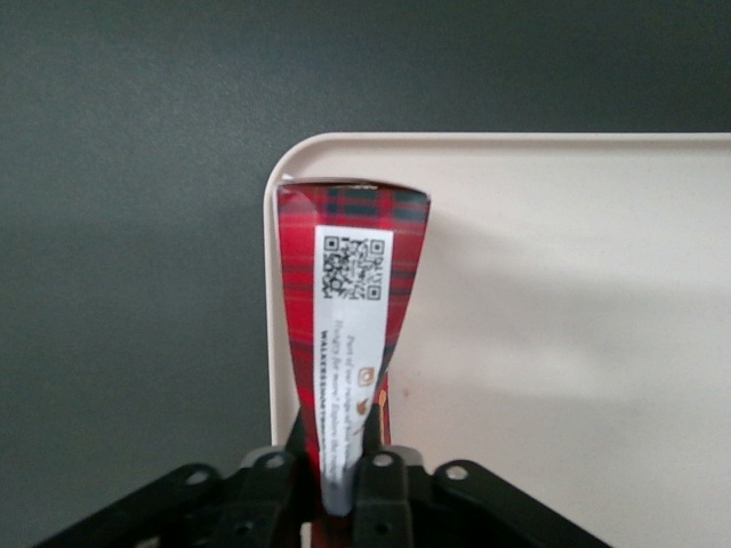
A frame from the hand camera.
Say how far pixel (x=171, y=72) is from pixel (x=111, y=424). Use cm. 18.8 cm
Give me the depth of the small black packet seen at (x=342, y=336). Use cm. not in frame
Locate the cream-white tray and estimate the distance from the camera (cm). (x=572, y=344), 22.3 cm
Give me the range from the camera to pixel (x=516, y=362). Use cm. 22.5 cm
